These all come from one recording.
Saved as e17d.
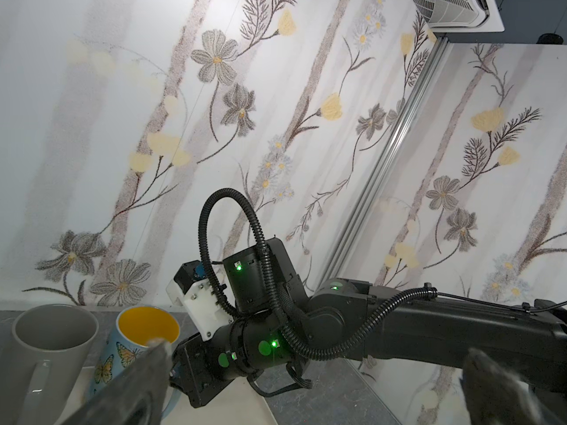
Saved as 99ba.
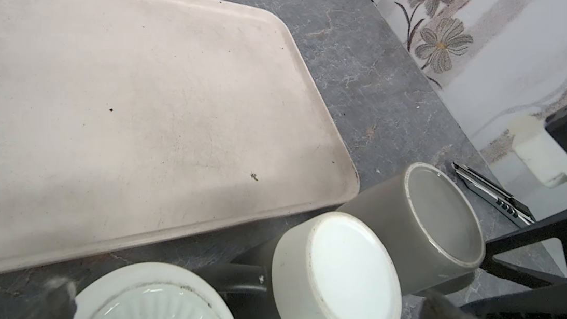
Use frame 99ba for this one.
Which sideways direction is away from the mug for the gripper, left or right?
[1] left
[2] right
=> [1] left
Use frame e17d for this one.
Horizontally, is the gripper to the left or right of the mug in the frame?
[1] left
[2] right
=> [2] right
